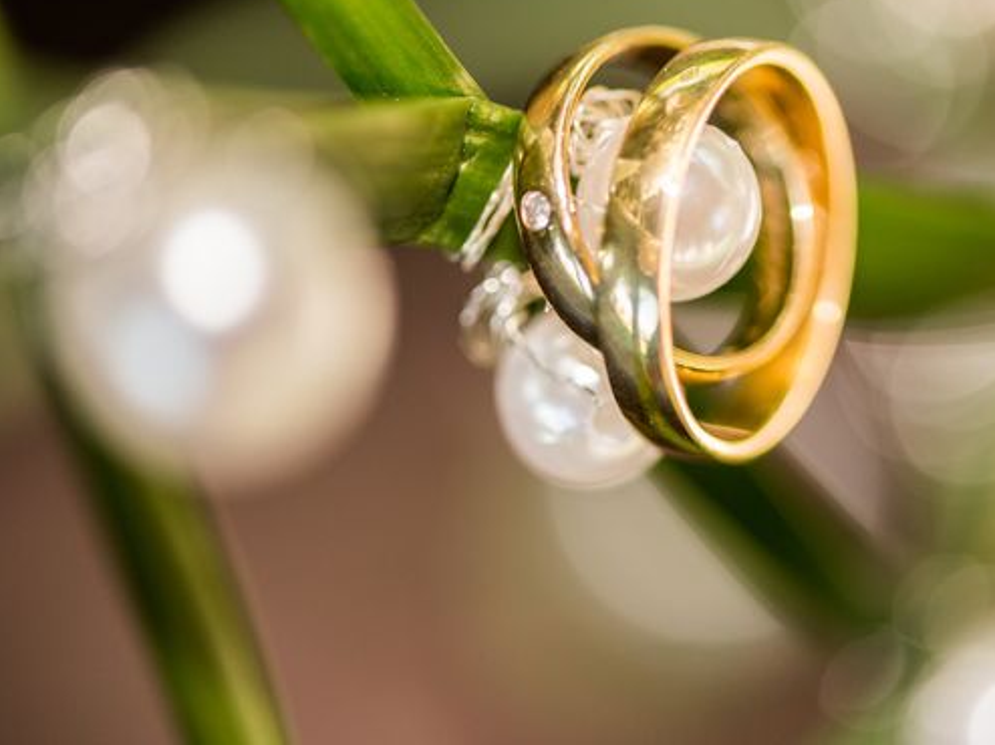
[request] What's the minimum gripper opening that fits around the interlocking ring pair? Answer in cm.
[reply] 2.2
